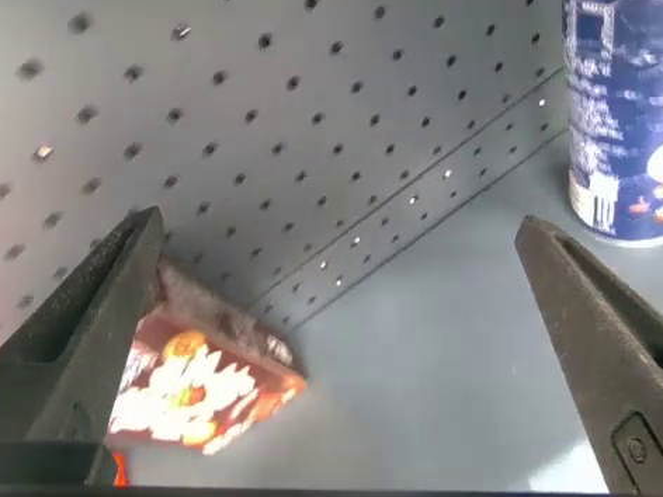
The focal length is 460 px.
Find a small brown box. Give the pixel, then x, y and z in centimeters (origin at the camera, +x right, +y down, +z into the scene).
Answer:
[205,381], at (-7.1, 7.5, 25.4)

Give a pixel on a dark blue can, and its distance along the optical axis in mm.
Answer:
(632, 115), 190 mm

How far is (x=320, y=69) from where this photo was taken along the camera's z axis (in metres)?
0.21

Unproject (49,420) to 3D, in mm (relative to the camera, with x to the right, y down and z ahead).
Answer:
(-43, 27, 67)

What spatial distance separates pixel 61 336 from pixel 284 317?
25.4 cm

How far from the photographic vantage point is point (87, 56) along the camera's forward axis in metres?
0.16

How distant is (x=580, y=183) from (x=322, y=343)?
0.627 ft

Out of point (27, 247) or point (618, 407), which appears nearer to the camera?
point (618, 407)

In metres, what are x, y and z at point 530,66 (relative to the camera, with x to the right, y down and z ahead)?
(0.117, -0.107, 0.276)

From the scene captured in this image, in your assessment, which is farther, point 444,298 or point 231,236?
point 444,298

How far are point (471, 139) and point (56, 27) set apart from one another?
23.3 cm

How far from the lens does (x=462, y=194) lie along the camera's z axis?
329 mm

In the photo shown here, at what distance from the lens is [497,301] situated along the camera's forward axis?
0.30m

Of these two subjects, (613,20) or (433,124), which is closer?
(613,20)

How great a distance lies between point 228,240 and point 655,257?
24.6cm

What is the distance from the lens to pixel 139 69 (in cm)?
17.6

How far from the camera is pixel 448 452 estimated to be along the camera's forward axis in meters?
0.27

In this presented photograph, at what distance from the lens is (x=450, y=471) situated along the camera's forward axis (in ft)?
0.85

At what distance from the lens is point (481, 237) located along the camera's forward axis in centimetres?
32.1
